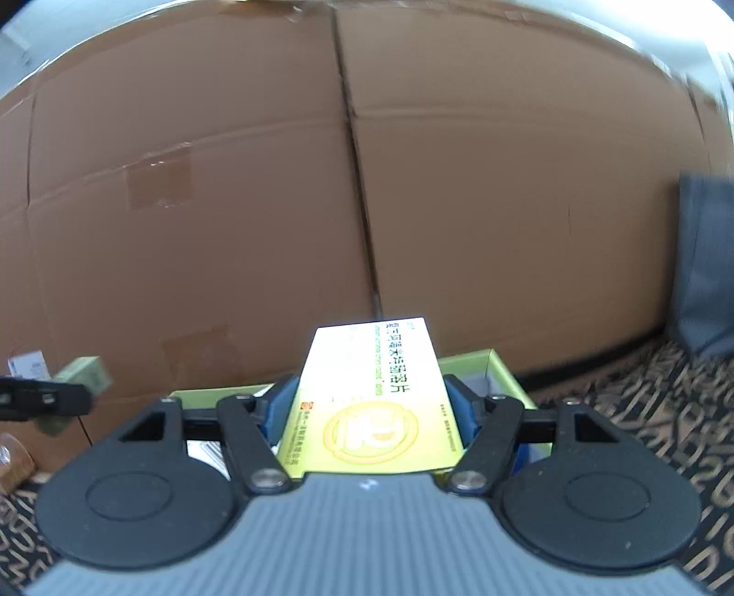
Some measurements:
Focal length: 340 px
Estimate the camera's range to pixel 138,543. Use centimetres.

The estimated depth of pixel 138,543 from the camera is 3.4 cm.

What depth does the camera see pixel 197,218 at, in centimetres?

From the viewpoint of this photo, pixel 197,218 is 24.2 cm away.

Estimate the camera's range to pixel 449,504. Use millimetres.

From the viewpoint of this photo, pixel 449,504 is 53 mm away.

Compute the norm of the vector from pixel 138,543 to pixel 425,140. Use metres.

A straight line from pixel 138,543 to pixel 425,140 would be 0.292 m long.

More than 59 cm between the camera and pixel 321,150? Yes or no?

no

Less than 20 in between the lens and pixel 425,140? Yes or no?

yes

